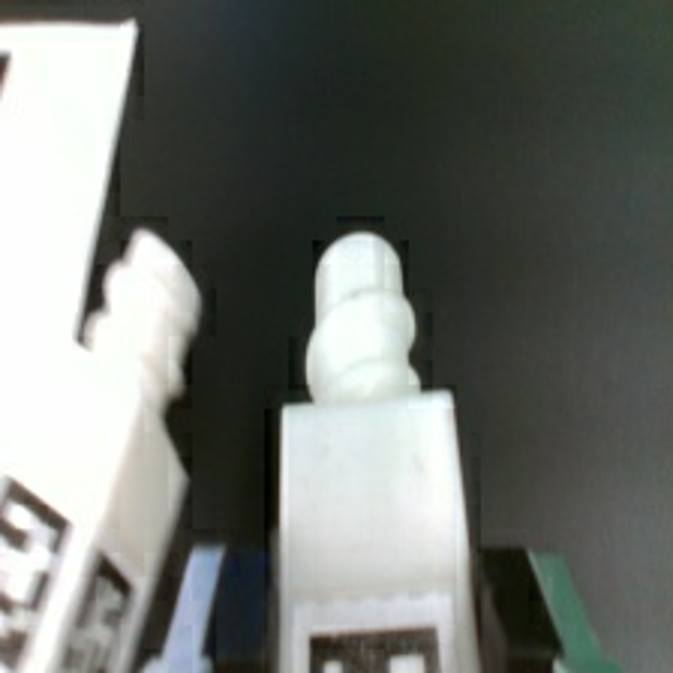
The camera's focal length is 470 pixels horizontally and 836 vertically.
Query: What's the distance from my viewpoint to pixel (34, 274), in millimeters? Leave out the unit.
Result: 162
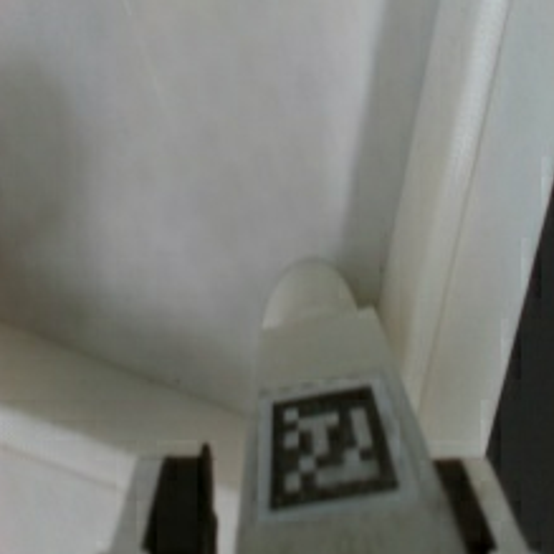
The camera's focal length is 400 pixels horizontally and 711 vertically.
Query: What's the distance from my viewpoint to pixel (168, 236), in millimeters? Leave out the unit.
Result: 122
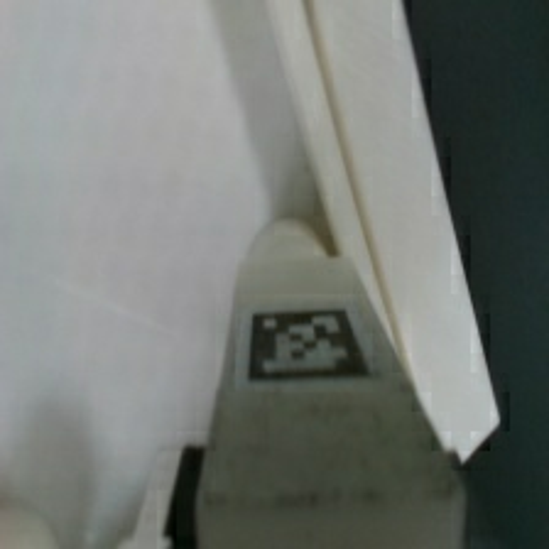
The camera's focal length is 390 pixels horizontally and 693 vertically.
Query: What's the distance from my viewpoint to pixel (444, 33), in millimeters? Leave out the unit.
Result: 128
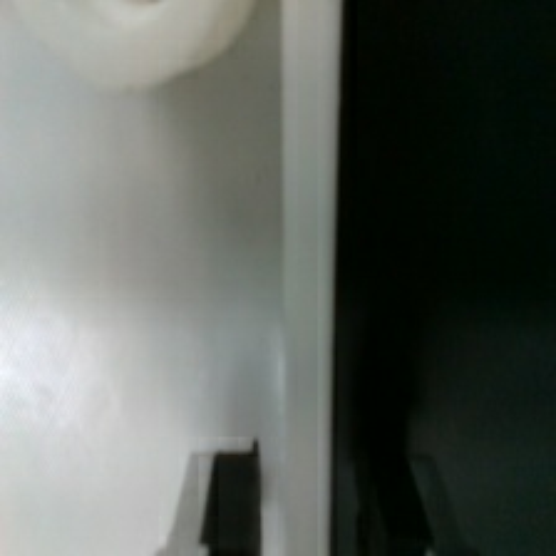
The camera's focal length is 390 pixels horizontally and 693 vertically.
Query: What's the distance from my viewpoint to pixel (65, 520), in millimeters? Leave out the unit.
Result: 115
